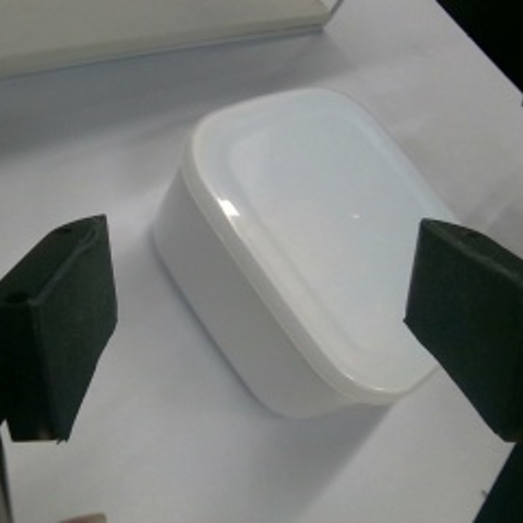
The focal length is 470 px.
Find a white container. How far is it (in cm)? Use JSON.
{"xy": [299, 201], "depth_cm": 17.8}
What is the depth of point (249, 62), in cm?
31.9
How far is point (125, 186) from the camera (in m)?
0.227
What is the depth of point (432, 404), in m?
0.246
